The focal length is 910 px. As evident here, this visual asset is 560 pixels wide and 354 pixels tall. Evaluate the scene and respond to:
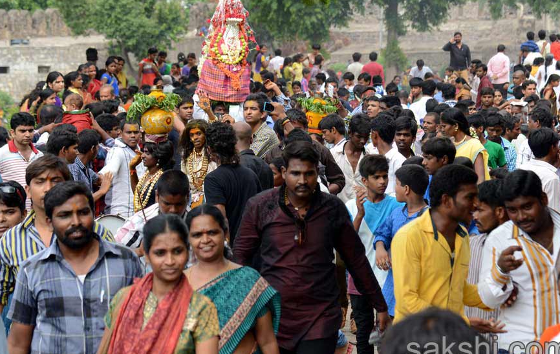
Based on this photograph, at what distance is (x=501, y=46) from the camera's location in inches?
836

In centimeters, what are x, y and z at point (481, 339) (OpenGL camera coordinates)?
(62, -50, -280)

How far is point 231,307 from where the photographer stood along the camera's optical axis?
446 cm

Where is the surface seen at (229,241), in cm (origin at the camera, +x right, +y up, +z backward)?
(-36, -46, -649)

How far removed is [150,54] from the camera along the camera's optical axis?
1826cm

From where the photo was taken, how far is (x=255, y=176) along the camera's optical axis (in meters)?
6.58

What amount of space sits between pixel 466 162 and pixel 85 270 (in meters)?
3.50

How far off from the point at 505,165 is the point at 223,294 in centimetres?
571

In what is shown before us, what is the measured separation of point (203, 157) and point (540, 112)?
4.99 m

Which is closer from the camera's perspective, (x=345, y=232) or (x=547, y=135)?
(x=345, y=232)

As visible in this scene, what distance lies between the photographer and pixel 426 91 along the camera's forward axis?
13.4 meters

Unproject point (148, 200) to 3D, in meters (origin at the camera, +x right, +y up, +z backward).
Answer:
(-0.99, -0.18, -6.86)

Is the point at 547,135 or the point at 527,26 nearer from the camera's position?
the point at 547,135

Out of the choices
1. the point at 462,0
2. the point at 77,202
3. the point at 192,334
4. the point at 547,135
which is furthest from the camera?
the point at 462,0

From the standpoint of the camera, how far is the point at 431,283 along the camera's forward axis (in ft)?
15.3

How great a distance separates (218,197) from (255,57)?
63.2 ft

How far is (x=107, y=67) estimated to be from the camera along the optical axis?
51.6 ft

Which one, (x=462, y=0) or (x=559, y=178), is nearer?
(x=559, y=178)

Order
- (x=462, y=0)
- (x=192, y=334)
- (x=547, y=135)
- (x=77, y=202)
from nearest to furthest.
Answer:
(x=192, y=334) → (x=77, y=202) → (x=547, y=135) → (x=462, y=0)

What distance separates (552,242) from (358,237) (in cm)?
118

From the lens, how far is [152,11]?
101 feet

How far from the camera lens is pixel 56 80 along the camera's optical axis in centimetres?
1265

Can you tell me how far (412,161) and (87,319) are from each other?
3.56 meters
